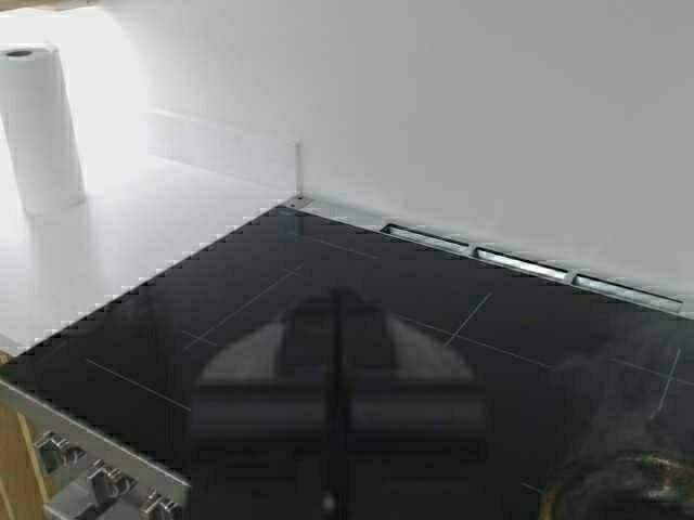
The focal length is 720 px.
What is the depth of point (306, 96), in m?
1.101
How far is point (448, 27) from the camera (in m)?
0.941
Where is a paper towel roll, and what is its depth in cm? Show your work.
Location: (35, 108)
Edge pixels: (22, 46), (53, 210)
Size in the image = sqrt((53 - 22)^2 + (210 - 46)^2) = 167 px
Actual size: about 24.6 cm
Distance = focal length * actual size / size in the image = 720 * 24.6 / 167 = 106.1 cm
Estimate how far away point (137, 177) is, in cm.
125.8
